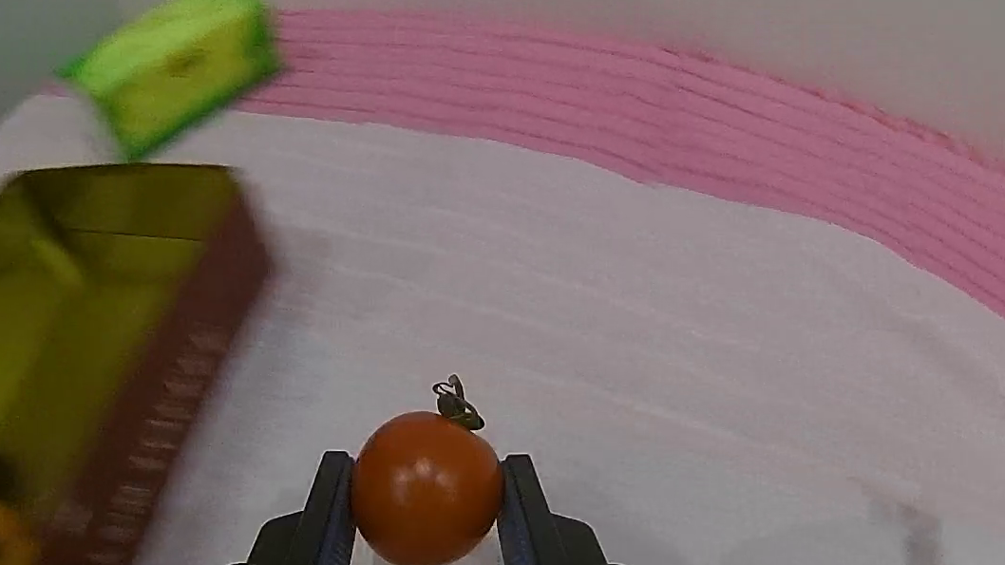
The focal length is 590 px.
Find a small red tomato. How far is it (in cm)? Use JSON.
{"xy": [426, 504], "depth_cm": 10.2}
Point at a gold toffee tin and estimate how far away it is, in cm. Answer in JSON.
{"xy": [194, 301], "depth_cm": 19.3}
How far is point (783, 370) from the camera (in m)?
0.19
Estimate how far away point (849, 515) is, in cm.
14.9
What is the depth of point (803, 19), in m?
0.27
